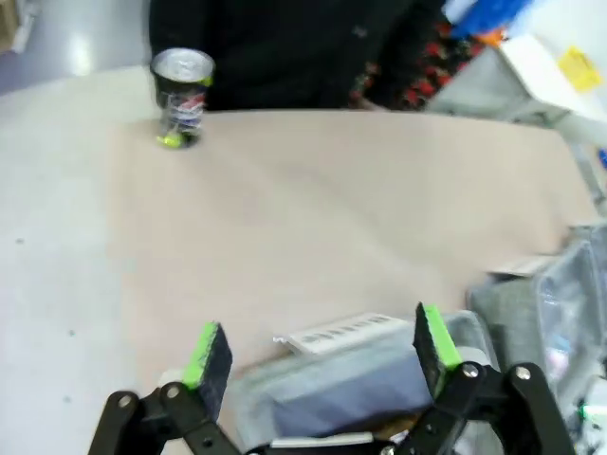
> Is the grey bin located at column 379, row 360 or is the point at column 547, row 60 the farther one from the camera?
point at column 547, row 60
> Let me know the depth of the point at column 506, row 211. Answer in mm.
568
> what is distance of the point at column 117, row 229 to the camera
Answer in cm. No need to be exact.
33
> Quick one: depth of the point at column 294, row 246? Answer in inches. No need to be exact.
15
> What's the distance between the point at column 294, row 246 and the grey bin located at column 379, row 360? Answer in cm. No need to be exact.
16
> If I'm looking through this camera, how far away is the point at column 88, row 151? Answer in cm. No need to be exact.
116
